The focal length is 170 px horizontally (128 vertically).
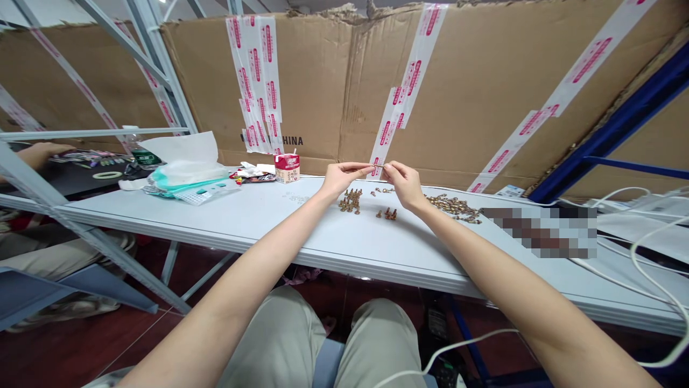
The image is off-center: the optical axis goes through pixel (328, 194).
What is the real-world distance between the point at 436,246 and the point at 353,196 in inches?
8.70

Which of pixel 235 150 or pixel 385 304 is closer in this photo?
pixel 385 304

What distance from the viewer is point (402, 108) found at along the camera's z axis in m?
0.434

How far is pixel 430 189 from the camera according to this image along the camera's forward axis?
504 millimetres

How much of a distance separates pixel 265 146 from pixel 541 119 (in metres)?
0.743

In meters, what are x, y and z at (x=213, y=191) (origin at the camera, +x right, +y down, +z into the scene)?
(-0.261, -0.008, 0.383)

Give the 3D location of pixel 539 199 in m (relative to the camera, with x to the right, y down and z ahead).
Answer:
(0.614, 0.021, 0.489)

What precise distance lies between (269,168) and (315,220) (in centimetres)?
38.9

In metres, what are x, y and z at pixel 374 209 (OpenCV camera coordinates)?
(0.105, 0.047, 0.383)

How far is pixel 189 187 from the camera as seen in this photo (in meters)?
0.374

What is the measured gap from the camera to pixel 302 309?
0.447 meters

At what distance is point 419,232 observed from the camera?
31.2 centimetres

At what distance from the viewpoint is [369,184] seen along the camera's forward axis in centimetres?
53.0

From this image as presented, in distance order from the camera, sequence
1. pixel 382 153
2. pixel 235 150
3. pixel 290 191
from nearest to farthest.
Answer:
pixel 290 191 < pixel 382 153 < pixel 235 150

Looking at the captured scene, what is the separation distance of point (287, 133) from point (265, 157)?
15.4 cm

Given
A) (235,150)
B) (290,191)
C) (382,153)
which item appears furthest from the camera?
(235,150)

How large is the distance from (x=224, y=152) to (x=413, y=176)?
65.2cm

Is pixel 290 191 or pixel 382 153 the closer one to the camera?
pixel 290 191

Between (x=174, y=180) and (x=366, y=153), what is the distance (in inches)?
19.45

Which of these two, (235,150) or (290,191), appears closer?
(290,191)

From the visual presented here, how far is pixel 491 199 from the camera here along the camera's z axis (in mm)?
477

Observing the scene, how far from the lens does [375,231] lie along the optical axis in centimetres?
31.5

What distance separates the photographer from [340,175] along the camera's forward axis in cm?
29.8
